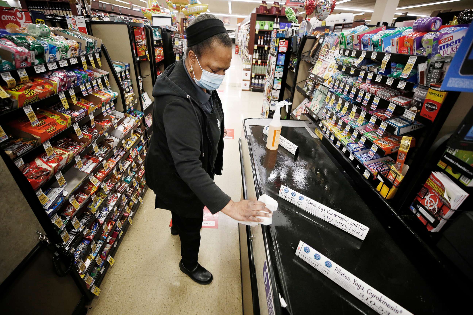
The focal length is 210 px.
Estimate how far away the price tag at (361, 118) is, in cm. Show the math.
Endpoints: (364, 111), (358, 125)
True size ≈ 11.7 cm
Size in the image = √((364 − 358)² + (125 − 111)²) = 15 px
Distance = focal length × true size ÷ size in the image = 210 × 11.7 ÷ 15 = 163.8 cm
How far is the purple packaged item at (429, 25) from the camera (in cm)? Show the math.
Endpoints: (413, 24), (441, 24)
True size ≈ 14.6 cm
Size in the image = 441 − 413 = 28 px
Distance = focal length × true size ÷ size in the image = 210 × 14.6 ÷ 28 = 109.5 cm
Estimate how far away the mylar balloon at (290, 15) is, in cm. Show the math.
Endpoints: (288, 7), (293, 22)
True size ≈ 35.5 cm
Size in the image = √((293 − 288)² + (22 − 7)²) = 16 px
Distance = focal length × true size ÷ size in the image = 210 × 35.5 ÷ 16 = 465.9 cm
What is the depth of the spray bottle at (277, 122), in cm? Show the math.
Endpoints: (284, 100), (269, 149)
True size ≈ 40.4 cm
Size in the image = √((284 − 269)² + (149 − 100)²) = 51 px
Distance = focal length × true size ÷ size in the image = 210 × 40.4 ÷ 51 = 166.4 cm
